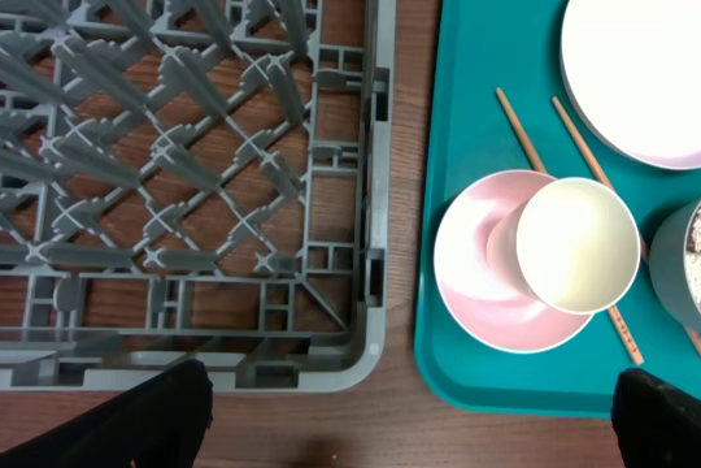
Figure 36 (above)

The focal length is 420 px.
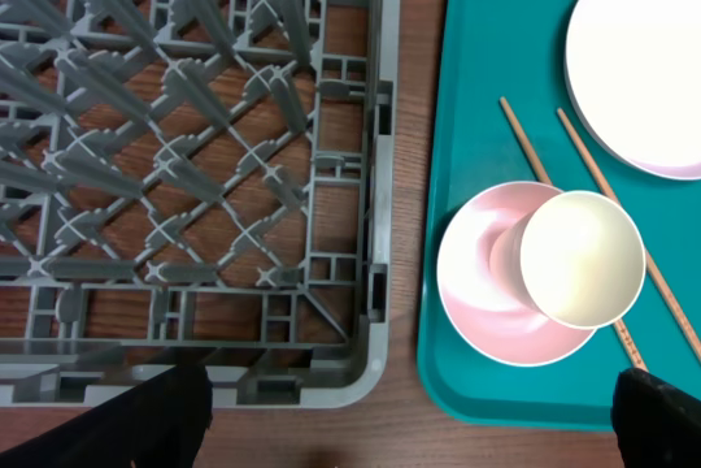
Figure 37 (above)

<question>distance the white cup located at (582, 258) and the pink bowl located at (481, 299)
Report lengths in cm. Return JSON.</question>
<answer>{"answer_cm": 8.8}</answer>
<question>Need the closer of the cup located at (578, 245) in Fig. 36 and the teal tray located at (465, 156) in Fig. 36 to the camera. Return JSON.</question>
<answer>{"answer": "cup"}</answer>
